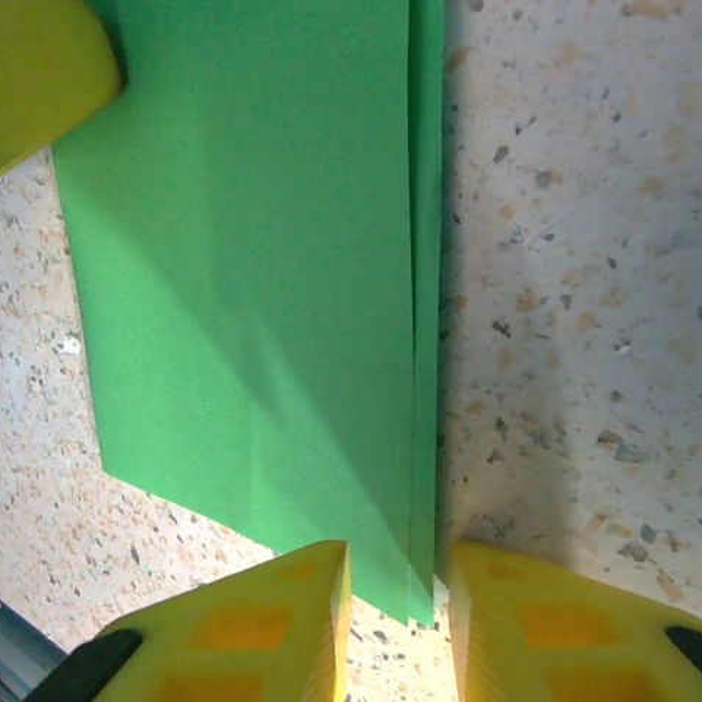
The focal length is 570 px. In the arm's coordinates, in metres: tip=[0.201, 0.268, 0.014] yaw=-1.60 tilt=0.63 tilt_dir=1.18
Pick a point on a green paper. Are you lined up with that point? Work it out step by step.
Green paper: pixel (249, 247)
Where the gripper would land, going straight down: (411, 557)
Error right in the picture ≈ -0.033 m
Error up in the picture ≈ 0.051 m
Picture right, in the arm's axes = (cos(yaw), sin(yaw)) = (cos(-1.60), sin(-1.60)) = (-0.029, -1.000)
Picture up, in the arm's axes = (-sin(yaw), cos(yaw)) = (1.000, -0.029)
Move = error right * picture right + error up * picture up = -0.033 * (-0.029, -1.000) + 0.051 * (1.000, -0.029) = (0.052, 0.032) m
Goal = tip + move = (0.201, 0.268) + (0.052, 0.032) = (0.253, 0.300) m
Length of the move = sqrt(0.052^2 + 0.032^2) = 0.061 m
Lined up (within 0.02 m)? 0.061 >= 0.02, so no
